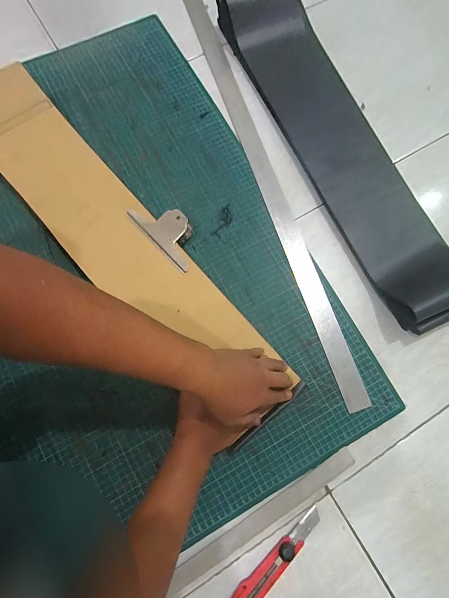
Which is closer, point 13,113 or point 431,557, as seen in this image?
point 431,557

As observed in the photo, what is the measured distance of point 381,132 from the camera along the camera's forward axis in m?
0.575

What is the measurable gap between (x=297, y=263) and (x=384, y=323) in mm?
178

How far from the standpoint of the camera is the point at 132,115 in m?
0.570

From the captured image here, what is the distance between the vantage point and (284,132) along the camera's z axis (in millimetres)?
587

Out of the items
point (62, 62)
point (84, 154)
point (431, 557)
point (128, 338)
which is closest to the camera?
point (128, 338)

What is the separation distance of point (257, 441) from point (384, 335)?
269 mm

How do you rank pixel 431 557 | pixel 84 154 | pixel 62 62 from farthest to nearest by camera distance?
1. pixel 62 62
2. pixel 84 154
3. pixel 431 557

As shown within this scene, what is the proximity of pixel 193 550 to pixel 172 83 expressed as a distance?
31.51 inches

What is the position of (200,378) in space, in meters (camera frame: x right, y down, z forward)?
(-0.023, 0.084, 0.297)

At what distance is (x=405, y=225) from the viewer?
0.472 meters

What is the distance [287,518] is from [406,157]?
2.207ft

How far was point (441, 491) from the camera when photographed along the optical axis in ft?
1.257

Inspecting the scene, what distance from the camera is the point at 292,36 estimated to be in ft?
1.926

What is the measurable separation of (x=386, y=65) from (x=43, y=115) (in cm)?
66.3

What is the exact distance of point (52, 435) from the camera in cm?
43.6

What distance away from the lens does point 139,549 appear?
0.282 metres

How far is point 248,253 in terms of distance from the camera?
20.05 inches

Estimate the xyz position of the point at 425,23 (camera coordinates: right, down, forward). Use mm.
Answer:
(430, -579, 629)

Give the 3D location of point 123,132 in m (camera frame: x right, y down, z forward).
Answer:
(-0.177, -0.296, 0.566)

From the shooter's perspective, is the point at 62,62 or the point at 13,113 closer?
the point at 13,113

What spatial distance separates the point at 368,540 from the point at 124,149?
0.753m

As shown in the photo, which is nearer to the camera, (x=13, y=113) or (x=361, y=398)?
(x=361, y=398)
